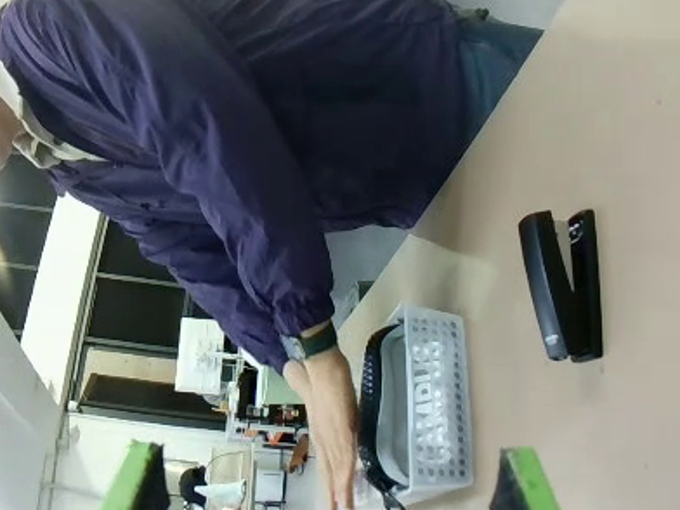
The distance between the camera and the basket near (434,410) comes out to 26.1 inches.
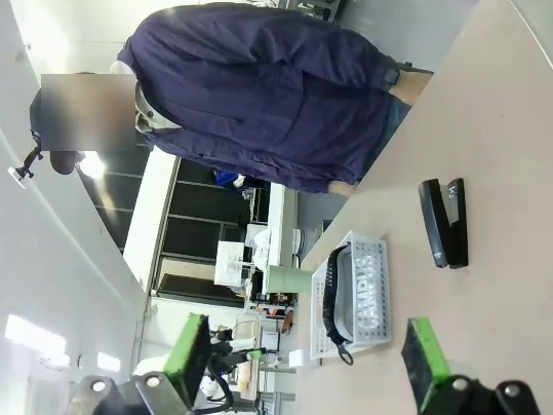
The distance between the camera and the grey pouch near (347,301) comes out to 26.0 inches.
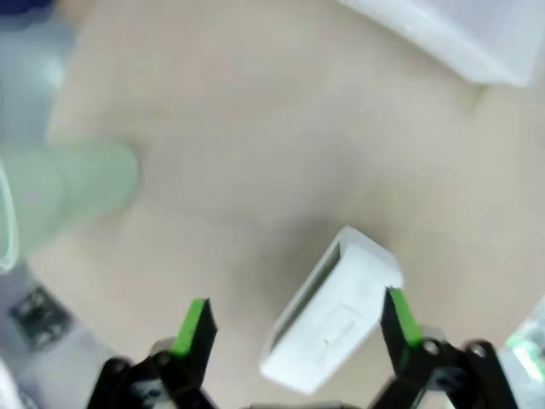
The distance between the camera and the box near (332,311) comes out to 8.0 inches.
